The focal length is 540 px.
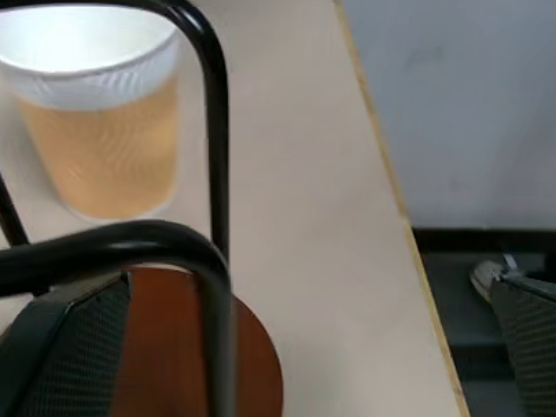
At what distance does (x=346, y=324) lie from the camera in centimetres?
22.0

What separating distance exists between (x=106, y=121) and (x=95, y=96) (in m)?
0.012

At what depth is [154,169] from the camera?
0.781 feet

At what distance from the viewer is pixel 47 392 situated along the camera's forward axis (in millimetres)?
64

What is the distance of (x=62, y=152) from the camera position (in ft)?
0.718

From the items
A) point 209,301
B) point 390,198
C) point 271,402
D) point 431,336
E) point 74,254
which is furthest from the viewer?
point 390,198

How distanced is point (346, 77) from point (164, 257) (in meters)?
0.300

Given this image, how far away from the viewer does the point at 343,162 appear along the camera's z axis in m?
0.292

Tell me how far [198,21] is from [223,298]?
0.068 metres

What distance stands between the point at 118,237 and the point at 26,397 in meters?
0.021

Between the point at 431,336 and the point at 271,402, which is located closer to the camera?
the point at 271,402

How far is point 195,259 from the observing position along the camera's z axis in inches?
2.85

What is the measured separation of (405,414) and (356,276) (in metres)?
0.065

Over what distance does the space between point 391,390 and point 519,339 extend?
11.6 centimetres

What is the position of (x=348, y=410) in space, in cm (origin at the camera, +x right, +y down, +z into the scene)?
(2.6, 7.4, 19.3)

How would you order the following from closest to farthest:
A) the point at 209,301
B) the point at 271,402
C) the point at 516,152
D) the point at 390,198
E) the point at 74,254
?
the point at 74,254 < the point at 209,301 < the point at 271,402 < the point at 390,198 < the point at 516,152

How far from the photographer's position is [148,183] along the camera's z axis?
0.796 feet

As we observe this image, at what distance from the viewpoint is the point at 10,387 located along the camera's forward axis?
0.060m

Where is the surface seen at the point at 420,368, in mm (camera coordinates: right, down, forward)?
(56, 63, 210)

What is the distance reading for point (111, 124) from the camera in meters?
0.207

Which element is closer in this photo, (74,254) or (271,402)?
(74,254)

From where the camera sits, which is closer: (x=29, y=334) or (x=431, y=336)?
(x=29, y=334)

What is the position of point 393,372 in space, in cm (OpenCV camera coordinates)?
(4.5, 6.4, 20.7)
